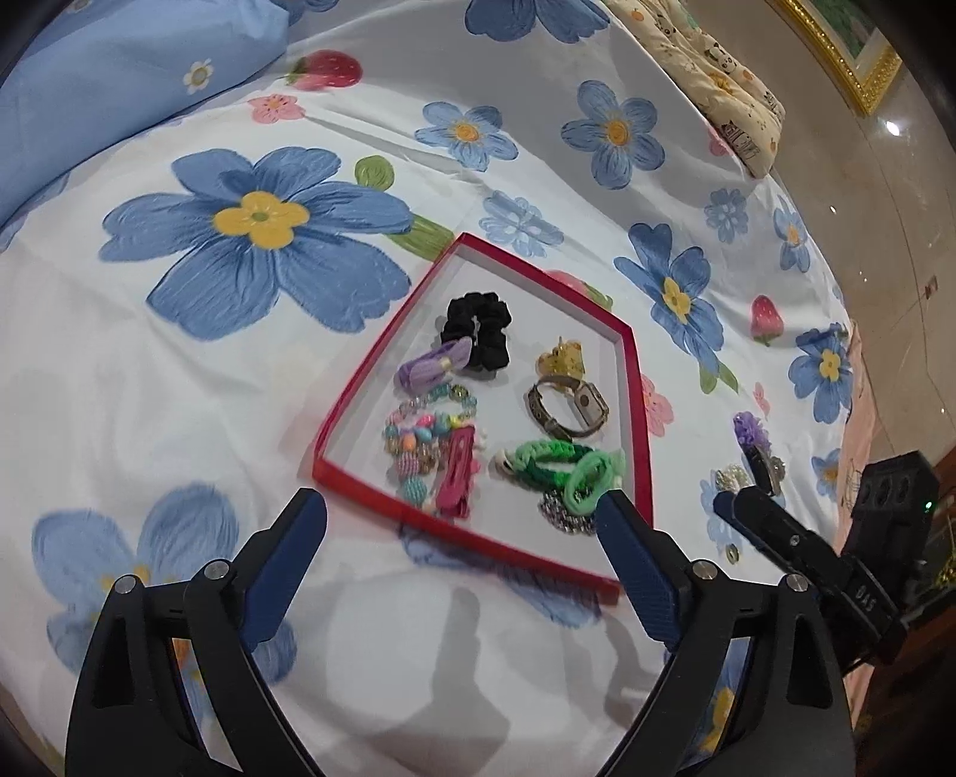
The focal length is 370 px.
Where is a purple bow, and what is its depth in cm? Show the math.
Location: (428, 366)
Edges: (395, 387), (471, 351)
Span in pixels = √((471 - 395)² + (387 - 351)²) = 84 px
Physical span ≈ 5.5 cm
Distance from the camera = focal length · physical span / span in pixels = 370 · 5.5 / 84 = 24.2 cm
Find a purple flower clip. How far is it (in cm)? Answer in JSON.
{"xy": [754, 440], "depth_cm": 41.6}
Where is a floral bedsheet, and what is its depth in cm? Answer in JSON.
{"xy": [180, 371], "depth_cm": 15.6}
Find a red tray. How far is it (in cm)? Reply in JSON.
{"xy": [373, 358], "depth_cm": 21.3}
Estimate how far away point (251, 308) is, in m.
0.205
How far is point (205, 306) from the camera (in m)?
0.189
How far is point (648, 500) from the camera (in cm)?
22.8
